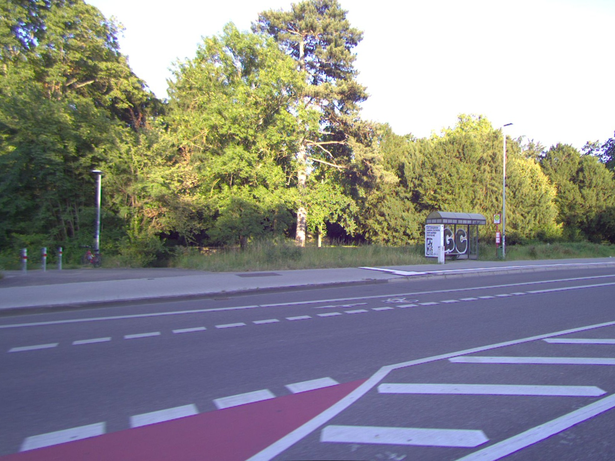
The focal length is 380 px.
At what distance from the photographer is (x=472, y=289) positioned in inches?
404

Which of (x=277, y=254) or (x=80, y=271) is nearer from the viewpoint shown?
(x=80, y=271)

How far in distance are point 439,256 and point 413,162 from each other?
116 ft

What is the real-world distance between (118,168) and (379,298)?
18253 mm

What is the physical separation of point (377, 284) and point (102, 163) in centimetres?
1733

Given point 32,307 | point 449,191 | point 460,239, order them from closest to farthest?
point 32,307 → point 460,239 → point 449,191

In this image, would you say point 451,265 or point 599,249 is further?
point 599,249

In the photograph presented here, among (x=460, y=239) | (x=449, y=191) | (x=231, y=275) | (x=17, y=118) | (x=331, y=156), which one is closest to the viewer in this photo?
(x=231, y=275)

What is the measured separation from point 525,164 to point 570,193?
7675mm

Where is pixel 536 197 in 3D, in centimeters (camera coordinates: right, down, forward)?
(3095, -430, 4943)

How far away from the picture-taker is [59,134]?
20346mm

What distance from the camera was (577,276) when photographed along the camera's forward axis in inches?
531

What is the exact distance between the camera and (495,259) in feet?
66.5

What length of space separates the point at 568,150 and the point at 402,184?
27.0 meters

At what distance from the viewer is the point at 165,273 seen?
46.1 ft

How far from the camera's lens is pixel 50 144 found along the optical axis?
1914 centimetres

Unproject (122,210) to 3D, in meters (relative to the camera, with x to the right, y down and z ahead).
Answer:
(-9.95, -1.05, 21.12)

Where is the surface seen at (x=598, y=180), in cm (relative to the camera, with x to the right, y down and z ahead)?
(4203, -692, 5222)

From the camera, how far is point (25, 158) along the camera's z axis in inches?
813

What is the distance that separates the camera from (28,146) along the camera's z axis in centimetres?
1923

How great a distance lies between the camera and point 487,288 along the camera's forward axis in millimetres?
10547

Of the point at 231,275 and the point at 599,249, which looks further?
the point at 599,249

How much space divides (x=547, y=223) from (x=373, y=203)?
23.8 metres
